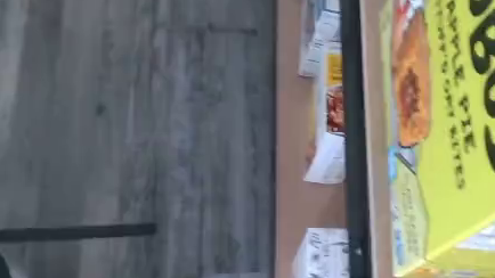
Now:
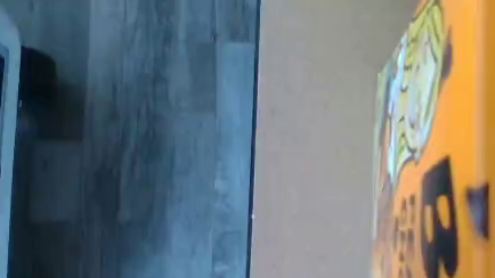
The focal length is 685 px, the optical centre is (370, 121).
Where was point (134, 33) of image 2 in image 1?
[123, 272]
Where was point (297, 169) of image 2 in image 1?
out of view
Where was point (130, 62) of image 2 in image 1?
out of view
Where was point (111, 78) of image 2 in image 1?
out of view
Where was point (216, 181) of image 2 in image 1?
out of view
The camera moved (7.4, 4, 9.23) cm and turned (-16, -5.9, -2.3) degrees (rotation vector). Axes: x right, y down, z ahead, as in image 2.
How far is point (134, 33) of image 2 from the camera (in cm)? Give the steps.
Match in image 1: (123, 272)
Lens distortion: small
With the camera's turn undone = (123, 272) rotated by (16, 5.9, 2.3) degrees = (203, 68)
Parallax in x = 203 - 134 = 69 px
Pixels from centre = 203 - 370 = -167 px
Depth = (focal length * move right - pixels from centre * move ahead) / parallax = (685 * 7.4 - (-167) * 9.23) / 69 = (5069 - (-1541.41)) / 69 = 6610.41 / 69 = 95.8 cm
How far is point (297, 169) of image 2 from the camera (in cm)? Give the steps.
Match in image 1: out of view, so can't triangulate
Depth by eye ~ 24.4 cm
